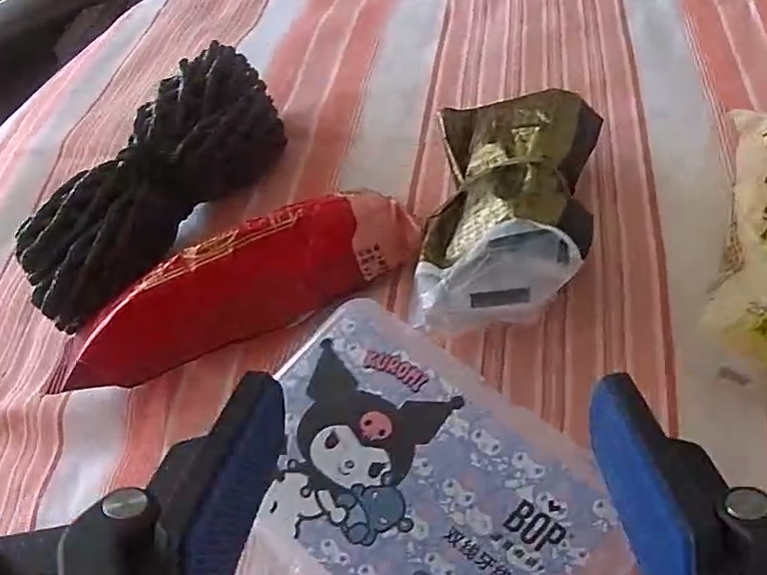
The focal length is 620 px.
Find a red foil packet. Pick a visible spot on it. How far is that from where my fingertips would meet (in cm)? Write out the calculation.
Where the fingertips would meet: at (432, 376), depth ≈ 13.1 cm
Red foil packet: at (246, 282), depth ≈ 17.0 cm
Forward = object depth - fingertip depth = 17.0 - 13.1 = 3.9 cm
Right of the fingertips ≈ -5.3 cm
Down from the fingertips ≈ -1.6 cm
Straight-line distance = √(forward² + right² + down²) = √(3.9² + (-5.3)² + (-1.6)²) = 6.8 cm
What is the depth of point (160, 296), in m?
0.16
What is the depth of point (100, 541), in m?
0.06
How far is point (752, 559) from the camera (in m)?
0.06
